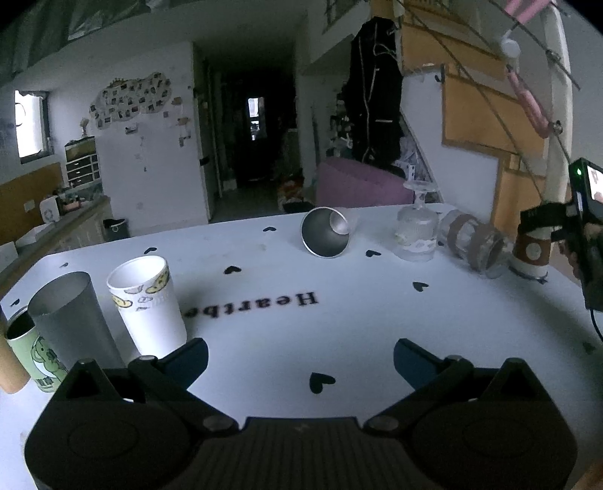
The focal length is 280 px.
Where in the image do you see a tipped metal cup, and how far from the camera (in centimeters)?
(326, 238), 47.2 centimeters

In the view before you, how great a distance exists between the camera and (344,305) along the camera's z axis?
0.346 meters

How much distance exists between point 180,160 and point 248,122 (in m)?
1.813

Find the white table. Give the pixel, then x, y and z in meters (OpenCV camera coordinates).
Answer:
[339,320], at (0.044, 0.053, 0.320)

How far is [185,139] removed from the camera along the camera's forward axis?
2.355 meters

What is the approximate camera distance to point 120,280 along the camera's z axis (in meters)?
0.235

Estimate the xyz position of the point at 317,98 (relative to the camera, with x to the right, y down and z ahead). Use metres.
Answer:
(0.147, -1.667, 2.292)

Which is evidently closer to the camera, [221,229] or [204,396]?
[204,396]

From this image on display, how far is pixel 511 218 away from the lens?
0.559m

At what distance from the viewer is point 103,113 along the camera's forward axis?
1.965 metres

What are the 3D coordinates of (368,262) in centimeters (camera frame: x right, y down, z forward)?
(10.6, -2.0, 43.8)

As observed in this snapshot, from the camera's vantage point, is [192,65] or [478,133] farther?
[192,65]

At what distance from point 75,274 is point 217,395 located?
7.39 inches

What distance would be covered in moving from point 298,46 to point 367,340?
289.4 cm

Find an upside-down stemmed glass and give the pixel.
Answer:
(417, 234)

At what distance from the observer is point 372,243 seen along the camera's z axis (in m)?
0.497

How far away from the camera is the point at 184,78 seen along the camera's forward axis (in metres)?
2.042

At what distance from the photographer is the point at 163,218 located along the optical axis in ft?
8.797

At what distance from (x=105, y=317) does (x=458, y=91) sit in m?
0.976
